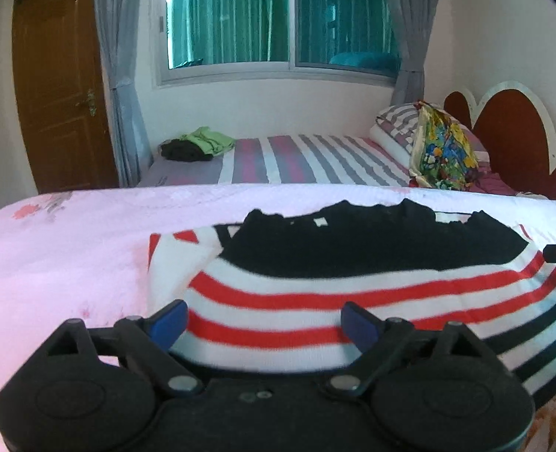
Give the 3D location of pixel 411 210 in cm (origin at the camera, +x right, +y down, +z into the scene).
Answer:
(16.7, -2.1, 31.2)

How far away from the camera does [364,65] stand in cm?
154.3

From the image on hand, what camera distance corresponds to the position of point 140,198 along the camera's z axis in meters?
0.36

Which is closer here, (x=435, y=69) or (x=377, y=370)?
(x=377, y=370)

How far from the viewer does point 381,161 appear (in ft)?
4.34

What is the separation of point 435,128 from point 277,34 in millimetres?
1086

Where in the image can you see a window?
[283, 27]

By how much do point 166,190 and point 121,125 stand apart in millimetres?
1245

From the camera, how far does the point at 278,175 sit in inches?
43.74

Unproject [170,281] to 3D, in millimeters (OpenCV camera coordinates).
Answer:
(-87, 45, 208)

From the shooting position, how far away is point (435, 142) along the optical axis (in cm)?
115.9

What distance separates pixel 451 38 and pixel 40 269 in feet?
7.82

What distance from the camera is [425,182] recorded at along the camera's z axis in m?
1.06

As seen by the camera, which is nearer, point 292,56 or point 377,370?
point 377,370

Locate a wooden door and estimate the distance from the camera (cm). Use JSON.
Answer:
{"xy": [61, 98], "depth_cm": 119.9}

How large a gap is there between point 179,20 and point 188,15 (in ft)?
0.21

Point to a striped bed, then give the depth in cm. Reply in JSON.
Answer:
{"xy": [309, 161], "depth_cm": 126.3}

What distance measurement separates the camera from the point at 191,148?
121.2 cm

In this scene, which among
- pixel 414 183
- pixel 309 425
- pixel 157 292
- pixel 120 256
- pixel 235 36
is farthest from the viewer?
pixel 235 36

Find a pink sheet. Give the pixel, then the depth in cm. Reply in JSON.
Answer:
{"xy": [69, 253], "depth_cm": 24.7}

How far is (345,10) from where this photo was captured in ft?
4.39
